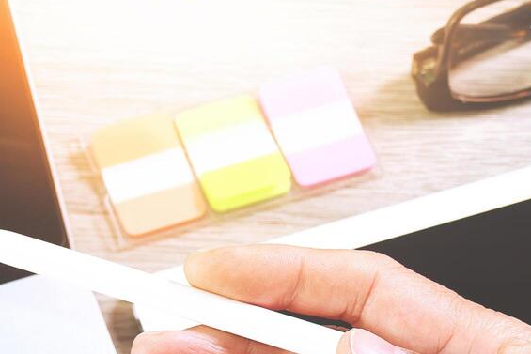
Looking at this photo, what's the depth of the pink sticky note at column 317, row 127? Report lengths in meters. Just the number.
0.404
Estimate how far from the lens the yellow sticky note at column 233, row 153 is. Report lengths in meters. Just the number.
0.401
If I'm looking through this camera, how far away is the glasses lens at column 527, row 42? Report lengths in meters. Just the number.
0.415
Is the orange sticky note at column 146, row 175 in excess of 0.24m from the lens? True or false?
true
How far is point column 418, row 330 from me, looking through this camera? Report lengths in meters. Just the number.
0.381
What's the camera depth reading for point column 304, row 190? Report lengths in meters. Just the number.
0.407
